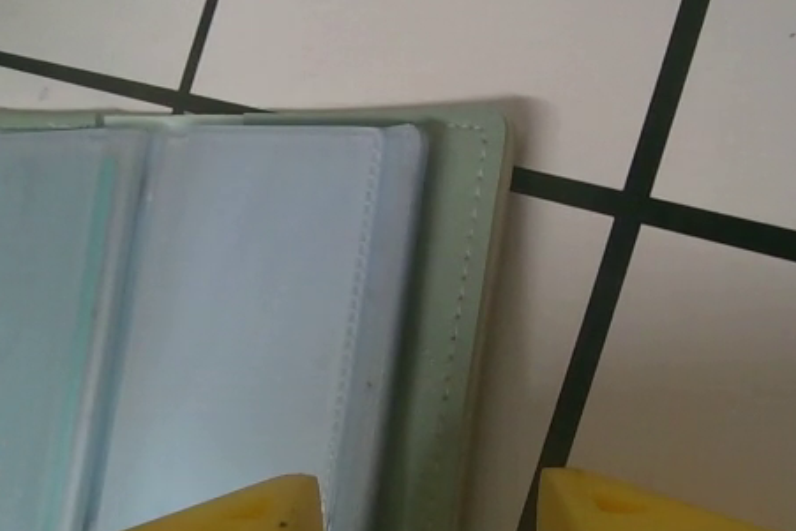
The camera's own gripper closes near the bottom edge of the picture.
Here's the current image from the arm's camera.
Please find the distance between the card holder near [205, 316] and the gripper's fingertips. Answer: 57 mm.
